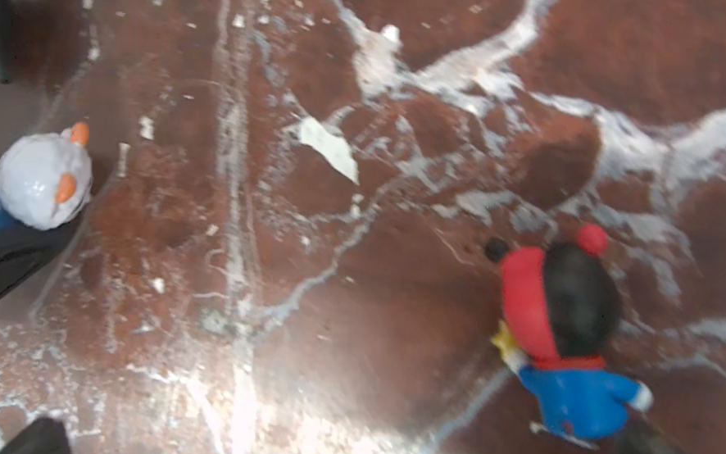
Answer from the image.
estimated depth of the spot at pixel (417,190)	0.18 m
estimated depth of the spot at pixel (360,56)	0.19 m
estimated depth of the spot at pixel (238,119)	0.20 m
estimated depth of the spot at pixel (83,29)	0.21 m
estimated depth of the spot at pixel (351,384)	0.19 m
estimated depth of the spot at pixel (94,238)	0.21 m
